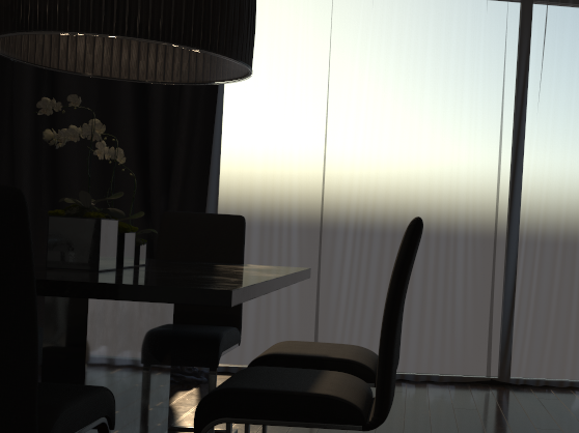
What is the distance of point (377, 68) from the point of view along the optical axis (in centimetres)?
568

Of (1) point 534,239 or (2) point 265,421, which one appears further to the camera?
(1) point 534,239

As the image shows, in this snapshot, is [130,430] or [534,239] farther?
[534,239]

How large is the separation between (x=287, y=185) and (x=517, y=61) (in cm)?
163

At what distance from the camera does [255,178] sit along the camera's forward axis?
18.6 feet

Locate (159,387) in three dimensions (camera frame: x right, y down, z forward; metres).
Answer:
(-0.46, 0.61, 3.31)

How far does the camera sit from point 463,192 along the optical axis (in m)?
5.64

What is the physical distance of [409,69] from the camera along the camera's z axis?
5702mm

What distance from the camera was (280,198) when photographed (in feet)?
18.8

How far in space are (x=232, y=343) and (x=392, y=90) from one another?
7.89 feet

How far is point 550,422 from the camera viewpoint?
14.8 ft

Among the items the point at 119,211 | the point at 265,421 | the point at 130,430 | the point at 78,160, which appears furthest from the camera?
the point at 78,160

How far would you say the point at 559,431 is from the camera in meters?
4.29

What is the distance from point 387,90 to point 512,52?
820 mm

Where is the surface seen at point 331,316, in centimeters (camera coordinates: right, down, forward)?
(26, 62, 567)

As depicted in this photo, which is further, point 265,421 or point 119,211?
point 119,211

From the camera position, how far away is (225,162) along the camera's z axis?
18.8 feet

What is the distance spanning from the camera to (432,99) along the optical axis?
563 centimetres

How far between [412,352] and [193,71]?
3.03 m

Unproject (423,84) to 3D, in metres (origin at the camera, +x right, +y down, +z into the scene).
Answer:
(0.84, -0.83, 5.72)

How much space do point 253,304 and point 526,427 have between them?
1.99 metres

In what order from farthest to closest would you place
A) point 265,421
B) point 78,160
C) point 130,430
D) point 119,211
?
point 78,160
point 130,430
point 119,211
point 265,421

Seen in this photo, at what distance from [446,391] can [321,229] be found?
126cm
